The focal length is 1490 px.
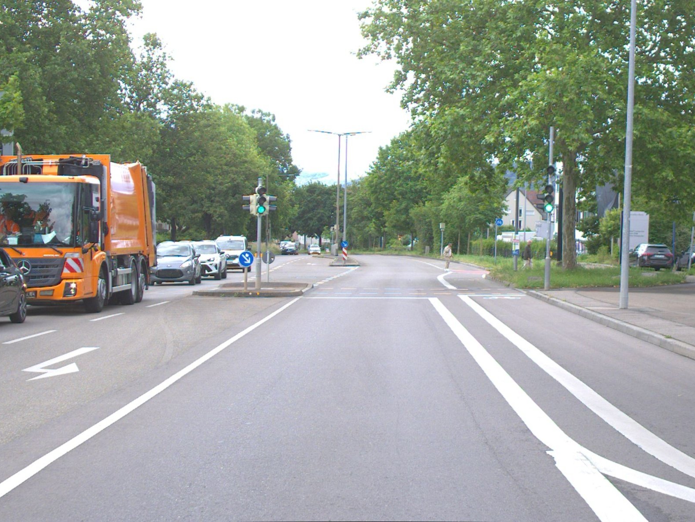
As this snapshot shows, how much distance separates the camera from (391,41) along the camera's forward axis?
5180cm

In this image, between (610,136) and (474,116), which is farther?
(610,136)

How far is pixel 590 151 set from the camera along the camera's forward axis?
5391 cm

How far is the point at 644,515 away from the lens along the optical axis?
8107 millimetres

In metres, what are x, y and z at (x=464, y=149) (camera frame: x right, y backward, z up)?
(3.82, -48.48, 3.59)

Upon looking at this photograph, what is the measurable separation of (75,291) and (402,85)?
24.9 meters

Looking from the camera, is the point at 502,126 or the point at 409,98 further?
the point at 409,98

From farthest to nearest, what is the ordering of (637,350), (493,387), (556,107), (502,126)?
(502,126) > (556,107) > (637,350) > (493,387)

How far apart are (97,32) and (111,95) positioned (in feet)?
9.45

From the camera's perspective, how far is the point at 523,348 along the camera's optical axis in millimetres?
20334

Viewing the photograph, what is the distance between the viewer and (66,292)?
96.7 ft

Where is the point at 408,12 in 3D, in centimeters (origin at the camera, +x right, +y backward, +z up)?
(207, -5026, 831)

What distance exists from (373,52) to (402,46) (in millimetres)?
1225

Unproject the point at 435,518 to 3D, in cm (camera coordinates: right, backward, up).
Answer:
(47, -799, -137)

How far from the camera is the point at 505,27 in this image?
168 feet

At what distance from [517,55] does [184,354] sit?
31229mm

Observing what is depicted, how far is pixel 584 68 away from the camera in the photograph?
46.7 metres

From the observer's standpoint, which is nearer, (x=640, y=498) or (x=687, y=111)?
(x=640, y=498)

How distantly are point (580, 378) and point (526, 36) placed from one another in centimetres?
3456

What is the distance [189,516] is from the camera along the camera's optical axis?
804 centimetres

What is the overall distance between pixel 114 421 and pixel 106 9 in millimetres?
59185

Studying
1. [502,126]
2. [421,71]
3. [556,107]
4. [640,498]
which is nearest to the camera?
[640,498]

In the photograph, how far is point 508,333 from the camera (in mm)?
23661
